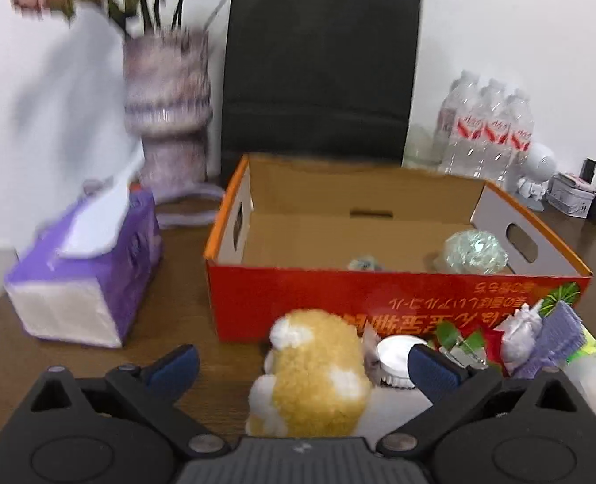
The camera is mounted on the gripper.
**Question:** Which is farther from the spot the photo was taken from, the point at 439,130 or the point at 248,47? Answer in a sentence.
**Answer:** The point at 439,130, it's more distant.

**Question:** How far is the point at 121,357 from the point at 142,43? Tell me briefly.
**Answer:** Looks like 37.5 centimeters.

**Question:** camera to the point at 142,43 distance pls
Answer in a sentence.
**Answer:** The camera is 33.7 centimeters from the point at 142,43.

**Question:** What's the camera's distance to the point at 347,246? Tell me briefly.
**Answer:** About 36.1 centimeters from the camera.

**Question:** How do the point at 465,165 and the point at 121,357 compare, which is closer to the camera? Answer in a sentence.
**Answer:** The point at 121,357 is closest.

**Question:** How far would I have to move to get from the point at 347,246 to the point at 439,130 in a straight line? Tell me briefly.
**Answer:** 33.8 centimeters or so.

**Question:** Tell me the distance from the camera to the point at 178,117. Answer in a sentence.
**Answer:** I'd say 40.3 centimeters.

